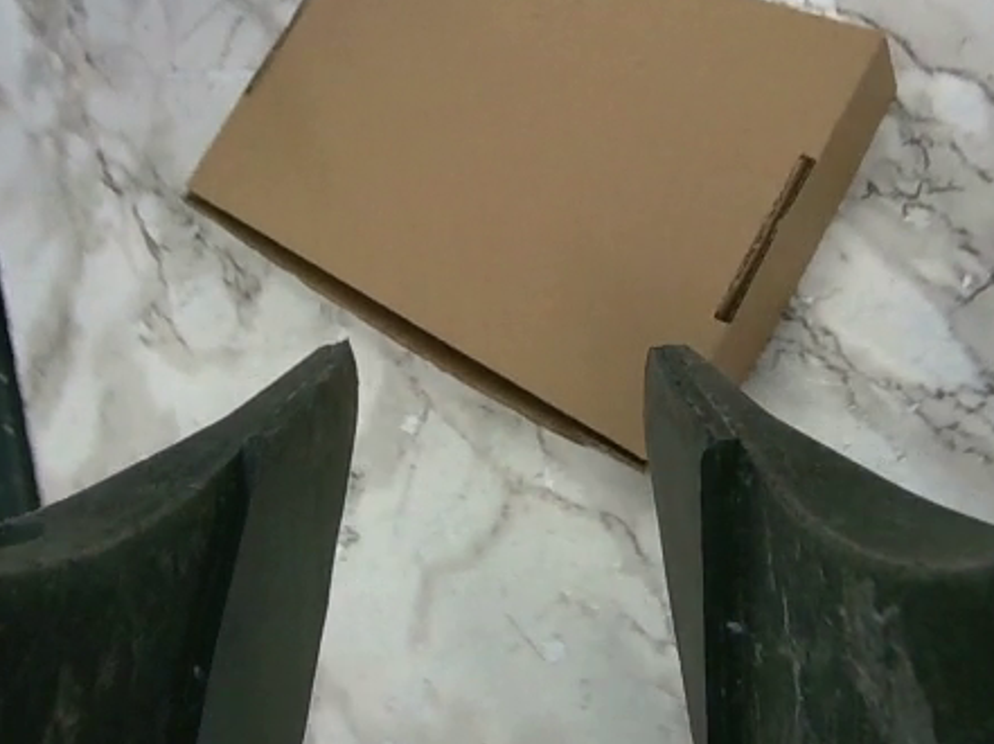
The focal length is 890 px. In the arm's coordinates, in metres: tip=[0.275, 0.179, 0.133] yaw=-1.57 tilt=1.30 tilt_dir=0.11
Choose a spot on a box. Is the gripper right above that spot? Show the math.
Box: pixel (548, 156)
Going straight down, the gripper lands at: (639, 448)
Error right in the picture ≈ -0.021 m
Error up in the picture ≈ 0.086 m
Picture right, in the arm's axes = (cos(yaw), sin(yaw)) = (cos(-1.57), sin(-1.57)) = (0.001, -1.000)
Picture up, in the arm's axes = (-sin(yaw), cos(yaw)) = (1.000, 0.001)
Move = error right * picture right + error up * picture up = -0.021 * (0.001, -1.000) + 0.086 * (1.000, 0.001) = (0.086, 0.021) m
Target = tip + move = (0.275, 0.179) + (0.086, 0.021) = (0.361, 0.200) m
Distance to move = sqrt(0.086^2 + 0.021^2) = 0.089 m
Lined up (within 0.02 m)? 0.089 >= 0.02, so no
